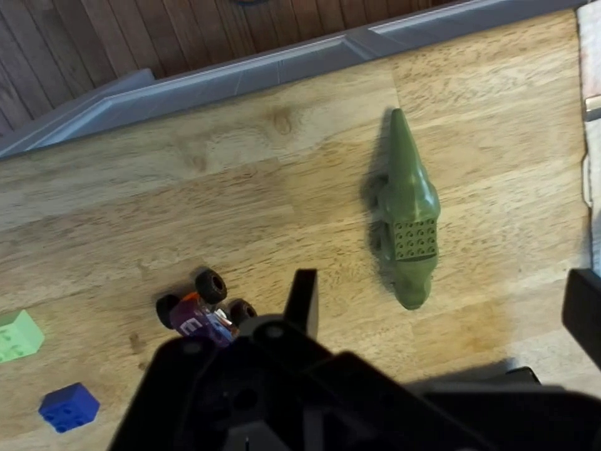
open gripper how much for the green reptile toy? [centimetres] Number only. Answer: 4.7
I'm curious how long the green reptile toy is. [centimetres] Number only. Answer: 14.7
The butcher-block table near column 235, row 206 to the green reptile toy near column 413, row 210, how far? [centimetres] Number only. Answer: 14.0
Give me the depth of the green reptile toy. [centimetres] Number only. Answer: 32.1
how far away is the butcher-block table from the camera in this shot
[centimetres] Number only. Answer: 35.9
